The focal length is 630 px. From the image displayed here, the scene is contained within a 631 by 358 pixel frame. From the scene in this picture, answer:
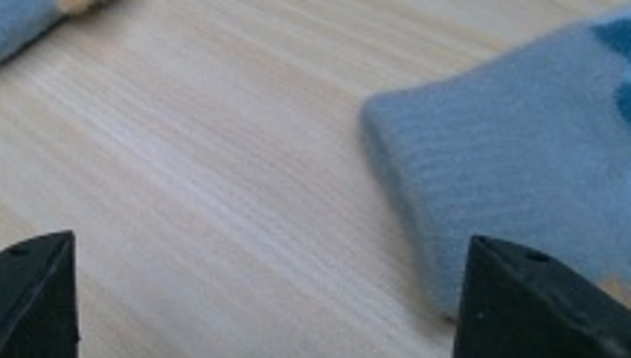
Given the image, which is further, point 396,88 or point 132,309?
point 396,88

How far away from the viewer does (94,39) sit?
7.11 inches

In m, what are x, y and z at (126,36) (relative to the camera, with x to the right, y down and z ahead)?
(-0.055, -0.042, 0.182)

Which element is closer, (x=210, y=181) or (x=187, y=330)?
(x=187, y=330)

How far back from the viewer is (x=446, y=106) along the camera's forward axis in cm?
15.6

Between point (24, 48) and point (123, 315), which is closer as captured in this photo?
point (123, 315)

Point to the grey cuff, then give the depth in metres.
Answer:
(507, 164), 0.147 metres

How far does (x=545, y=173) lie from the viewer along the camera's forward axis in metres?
0.147

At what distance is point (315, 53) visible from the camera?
0.182 metres

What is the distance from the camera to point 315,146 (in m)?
0.164

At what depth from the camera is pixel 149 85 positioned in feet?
0.564

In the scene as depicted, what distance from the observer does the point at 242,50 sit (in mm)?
181

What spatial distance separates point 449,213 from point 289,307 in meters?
0.040

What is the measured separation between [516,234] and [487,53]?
0.065 m

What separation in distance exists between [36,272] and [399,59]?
0.128 metres

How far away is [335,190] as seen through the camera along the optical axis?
15.7 centimetres

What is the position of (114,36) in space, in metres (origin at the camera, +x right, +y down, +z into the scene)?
(-0.059, -0.042, 0.182)

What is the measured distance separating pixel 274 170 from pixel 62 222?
5.4 cm
